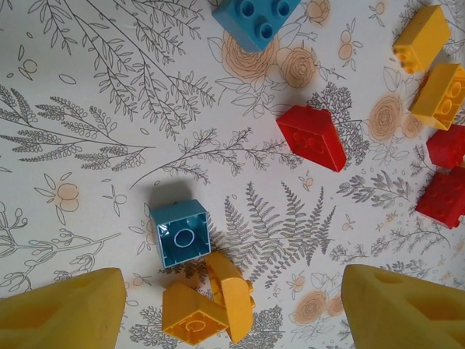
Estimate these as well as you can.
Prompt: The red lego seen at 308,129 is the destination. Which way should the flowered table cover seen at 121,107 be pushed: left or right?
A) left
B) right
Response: B)

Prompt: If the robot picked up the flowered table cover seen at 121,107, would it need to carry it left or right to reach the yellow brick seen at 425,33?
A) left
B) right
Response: B)

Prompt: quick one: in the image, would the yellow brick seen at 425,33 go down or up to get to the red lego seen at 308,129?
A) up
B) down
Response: B)

